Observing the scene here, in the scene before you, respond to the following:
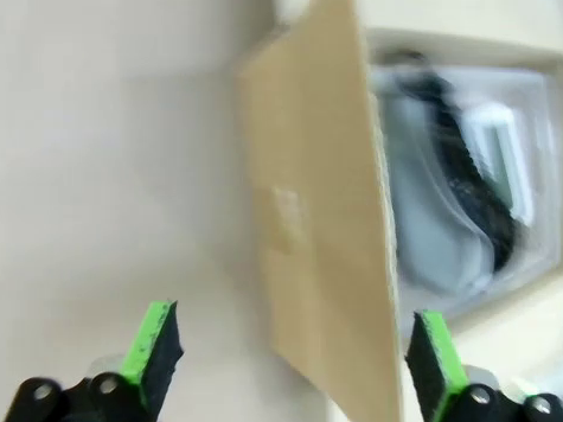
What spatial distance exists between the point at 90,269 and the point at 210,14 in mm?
241

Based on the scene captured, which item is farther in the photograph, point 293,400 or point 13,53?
point 293,400

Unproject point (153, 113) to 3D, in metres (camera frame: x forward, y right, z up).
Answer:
(0.338, -0.105, 0.081)

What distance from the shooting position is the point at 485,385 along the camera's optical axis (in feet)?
0.321

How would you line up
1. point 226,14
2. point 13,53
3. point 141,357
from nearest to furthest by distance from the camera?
point 141,357 → point 13,53 → point 226,14

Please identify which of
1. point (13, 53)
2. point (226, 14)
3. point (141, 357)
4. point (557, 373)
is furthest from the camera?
point (557, 373)

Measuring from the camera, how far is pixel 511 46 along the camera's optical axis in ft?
1.144

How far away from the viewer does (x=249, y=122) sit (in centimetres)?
35.0

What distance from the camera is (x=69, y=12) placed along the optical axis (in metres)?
0.304

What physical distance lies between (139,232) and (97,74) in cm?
13.6

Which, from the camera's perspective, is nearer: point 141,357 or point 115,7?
point 141,357

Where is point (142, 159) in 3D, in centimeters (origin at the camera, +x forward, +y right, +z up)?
(33.8, -11.3, 4.2)

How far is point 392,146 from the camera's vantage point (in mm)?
333

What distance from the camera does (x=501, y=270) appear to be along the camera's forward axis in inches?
14.47

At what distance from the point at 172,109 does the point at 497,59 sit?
1.052 feet

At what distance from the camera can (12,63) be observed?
29.0 centimetres

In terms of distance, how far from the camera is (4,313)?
298 millimetres

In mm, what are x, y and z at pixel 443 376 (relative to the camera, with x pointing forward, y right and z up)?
(105, 44, -45)

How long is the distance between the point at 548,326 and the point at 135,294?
1.410ft

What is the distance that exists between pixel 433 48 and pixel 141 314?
33.8 cm

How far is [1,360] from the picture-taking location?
0.975ft

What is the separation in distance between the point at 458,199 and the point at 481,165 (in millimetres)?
41

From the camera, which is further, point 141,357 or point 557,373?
point 557,373
